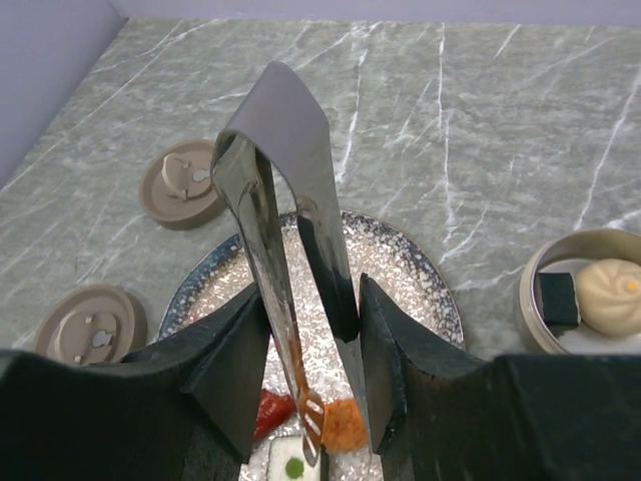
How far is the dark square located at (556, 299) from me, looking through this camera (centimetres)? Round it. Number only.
28

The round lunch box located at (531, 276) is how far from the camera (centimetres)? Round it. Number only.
29

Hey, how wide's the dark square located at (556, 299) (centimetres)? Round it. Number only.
2

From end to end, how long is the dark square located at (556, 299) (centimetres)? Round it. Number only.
4

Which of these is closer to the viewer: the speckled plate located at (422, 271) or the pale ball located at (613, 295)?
pale ball

